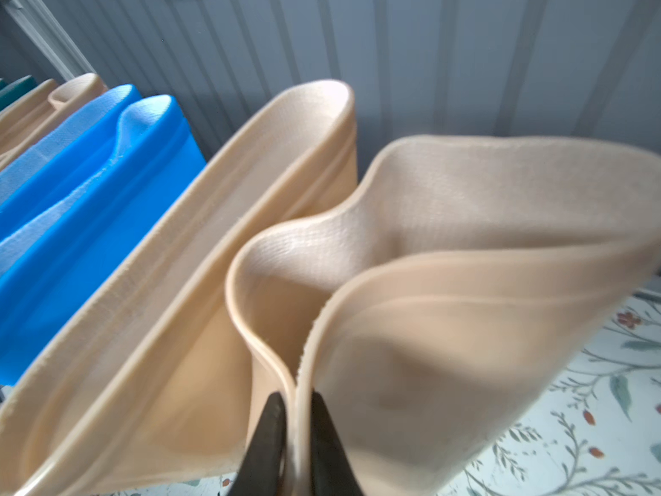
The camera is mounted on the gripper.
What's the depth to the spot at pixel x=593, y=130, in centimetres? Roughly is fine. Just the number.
26
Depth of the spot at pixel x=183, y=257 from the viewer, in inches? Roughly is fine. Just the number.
4
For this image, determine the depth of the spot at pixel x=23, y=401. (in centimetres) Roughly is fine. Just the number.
8
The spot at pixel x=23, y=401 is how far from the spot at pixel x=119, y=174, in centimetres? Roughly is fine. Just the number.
10
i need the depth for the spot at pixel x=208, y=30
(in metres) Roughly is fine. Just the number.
0.35
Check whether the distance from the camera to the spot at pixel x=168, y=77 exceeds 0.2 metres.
Yes
